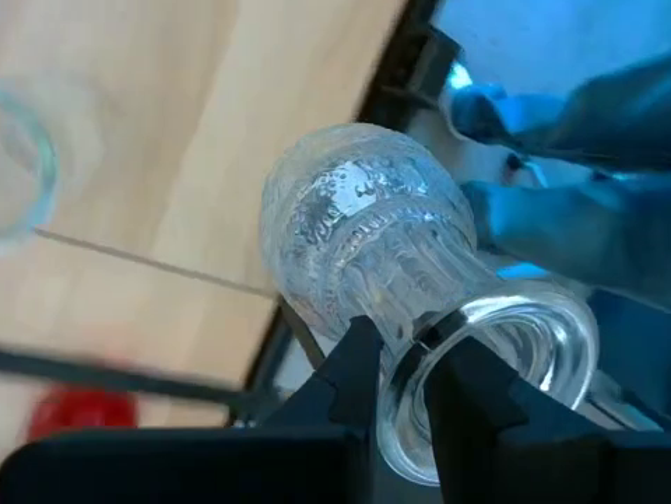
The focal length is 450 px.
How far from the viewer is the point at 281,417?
0.061 m

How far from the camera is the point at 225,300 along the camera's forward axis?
354 millimetres

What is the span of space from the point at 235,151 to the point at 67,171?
9.1cm

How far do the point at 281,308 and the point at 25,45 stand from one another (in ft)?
0.761

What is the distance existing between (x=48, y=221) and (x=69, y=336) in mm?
104

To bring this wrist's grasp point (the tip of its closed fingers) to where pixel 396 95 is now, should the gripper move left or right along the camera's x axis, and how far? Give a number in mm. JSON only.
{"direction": "right", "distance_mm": 27}

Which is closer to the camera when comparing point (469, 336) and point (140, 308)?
point (469, 336)

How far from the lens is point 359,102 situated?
29.5 cm

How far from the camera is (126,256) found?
311 millimetres

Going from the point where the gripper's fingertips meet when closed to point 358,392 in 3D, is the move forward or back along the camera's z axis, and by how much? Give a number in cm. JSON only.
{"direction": "back", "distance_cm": 4.1}

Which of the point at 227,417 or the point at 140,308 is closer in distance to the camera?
the point at 140,308

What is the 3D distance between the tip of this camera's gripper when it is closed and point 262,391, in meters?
0.298

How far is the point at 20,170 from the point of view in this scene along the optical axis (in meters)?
0.245

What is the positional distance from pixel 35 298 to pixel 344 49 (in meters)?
0.260

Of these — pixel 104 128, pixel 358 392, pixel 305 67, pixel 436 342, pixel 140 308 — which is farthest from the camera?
pixel 140 308

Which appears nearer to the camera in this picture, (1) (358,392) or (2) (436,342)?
(1) (358,392)

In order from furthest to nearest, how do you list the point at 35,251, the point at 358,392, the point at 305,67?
1. the point at 35,251
2. the point at 305,67
3. the point at 358,392

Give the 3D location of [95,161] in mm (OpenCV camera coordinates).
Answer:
(-132, -50, 255)

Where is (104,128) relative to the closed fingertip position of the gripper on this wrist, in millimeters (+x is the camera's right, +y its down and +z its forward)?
(-141, -87, 142)

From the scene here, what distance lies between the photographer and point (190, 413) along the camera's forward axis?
0.375 m

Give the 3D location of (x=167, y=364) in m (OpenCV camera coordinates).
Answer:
(-0.130, 0.087, 0.354)

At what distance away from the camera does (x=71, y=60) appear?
0.777 feet

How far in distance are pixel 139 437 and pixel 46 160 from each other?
262mm

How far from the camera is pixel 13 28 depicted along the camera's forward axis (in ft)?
0.738

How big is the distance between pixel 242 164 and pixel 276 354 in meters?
0.167

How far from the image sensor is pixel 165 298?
33.8 cm

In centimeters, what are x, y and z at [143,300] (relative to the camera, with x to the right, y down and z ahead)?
(-13.9, 3.5, 33.3)
